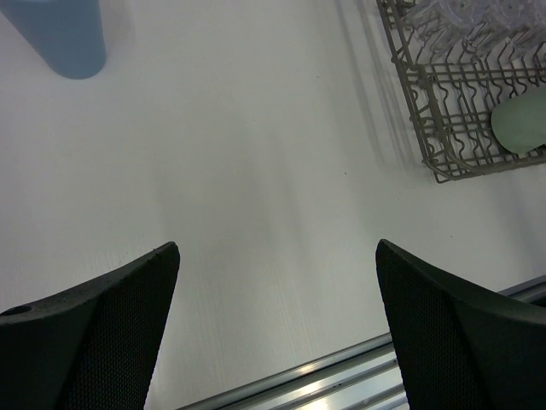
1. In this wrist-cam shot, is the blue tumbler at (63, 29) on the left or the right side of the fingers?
Left.
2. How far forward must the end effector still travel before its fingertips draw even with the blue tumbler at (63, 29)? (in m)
About 0.212 m.
